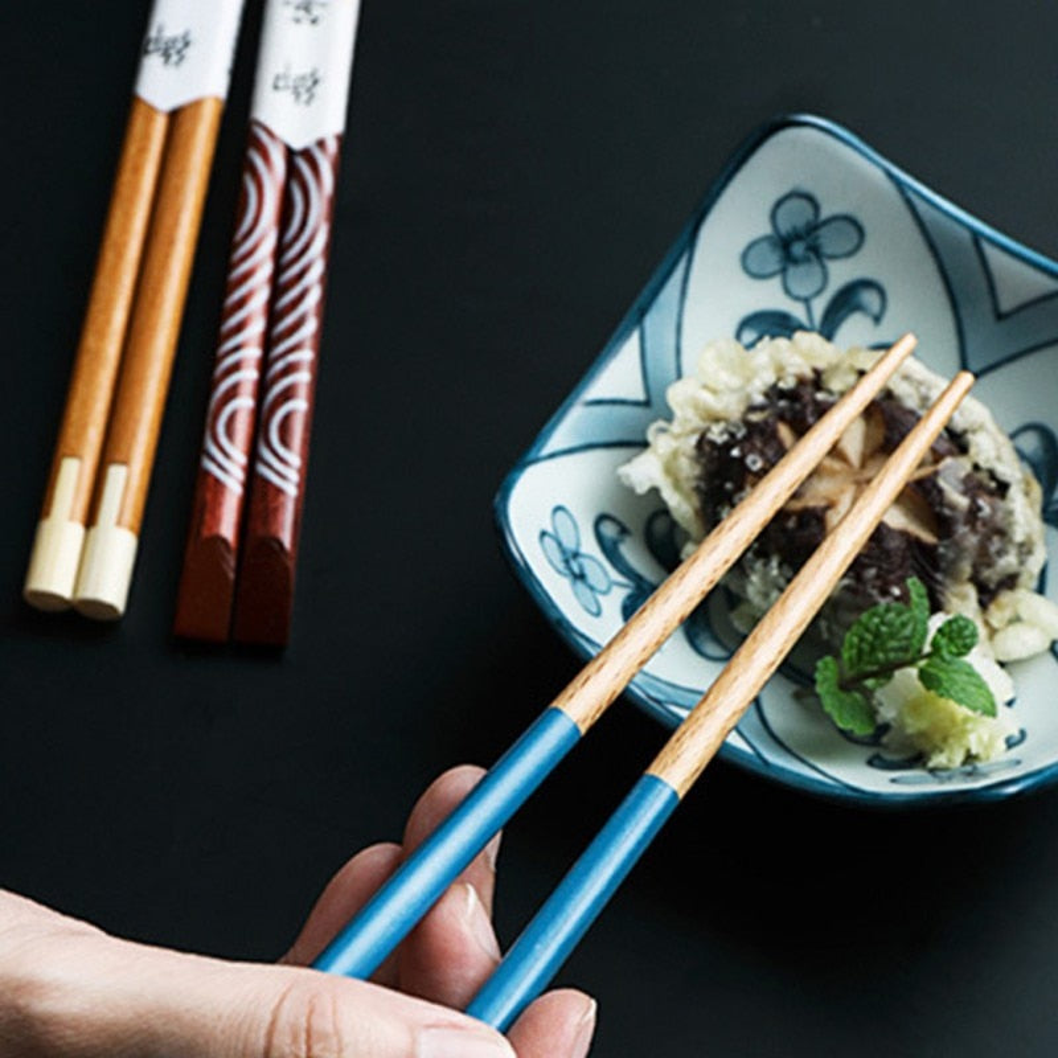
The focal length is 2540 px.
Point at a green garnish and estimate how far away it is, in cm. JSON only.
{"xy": [899, 651], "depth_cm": 53.1}
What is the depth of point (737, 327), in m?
0.62
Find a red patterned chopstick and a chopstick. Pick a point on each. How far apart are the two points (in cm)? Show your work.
Red patterned chopstick: at (234, 396), depth ≈ 61.0 cm
Chopstick: at (700, 737), depth ≈ 45.0 cm
Difference across the image ≈ 12.2 cm
Depth difference = 61.0 - 45.0 = 16.0 cm
Straight-line distance = √(difference across the image² + depth difference²) = √(12.2² + 16.0²) = 20.1 cm
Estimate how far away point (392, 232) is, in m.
0.67
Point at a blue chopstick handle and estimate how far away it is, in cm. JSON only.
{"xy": [450, 849], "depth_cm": 41.8}
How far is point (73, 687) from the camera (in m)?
0.58
